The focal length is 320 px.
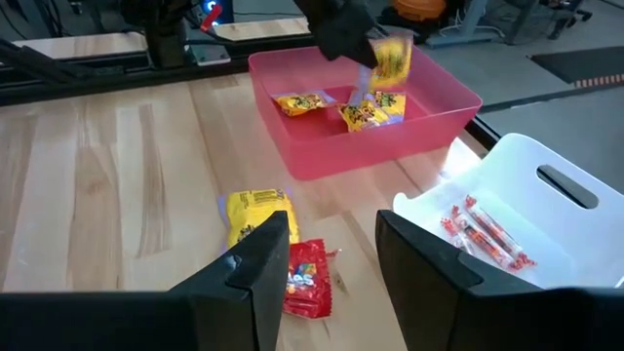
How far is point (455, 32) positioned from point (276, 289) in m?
3.174

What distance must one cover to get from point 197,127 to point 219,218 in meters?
0.150

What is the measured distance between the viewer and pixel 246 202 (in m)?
0.314

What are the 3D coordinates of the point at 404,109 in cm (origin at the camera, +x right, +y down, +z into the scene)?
(13.5, -9.2, 45.4)

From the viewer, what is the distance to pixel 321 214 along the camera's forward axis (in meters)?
0.332

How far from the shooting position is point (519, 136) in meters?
0.322

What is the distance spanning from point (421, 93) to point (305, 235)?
0.301m

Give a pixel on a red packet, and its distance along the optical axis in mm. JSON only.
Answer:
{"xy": [309, 278], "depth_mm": 265}

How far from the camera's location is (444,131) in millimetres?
392

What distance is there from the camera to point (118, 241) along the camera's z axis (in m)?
0.291

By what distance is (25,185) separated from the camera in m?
0.323

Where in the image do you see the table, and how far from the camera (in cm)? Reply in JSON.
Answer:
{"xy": [180, 219], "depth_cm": 31.3}

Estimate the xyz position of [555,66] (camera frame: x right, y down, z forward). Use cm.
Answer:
(199.6, -87.4, 255.1)

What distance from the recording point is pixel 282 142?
0.355 meters

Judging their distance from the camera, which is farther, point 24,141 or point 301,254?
point 24,141

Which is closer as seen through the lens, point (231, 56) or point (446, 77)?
point (446, 77)

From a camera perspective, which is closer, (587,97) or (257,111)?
(257,111)

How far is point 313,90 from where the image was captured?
48.7cm

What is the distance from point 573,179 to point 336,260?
0.239 metres
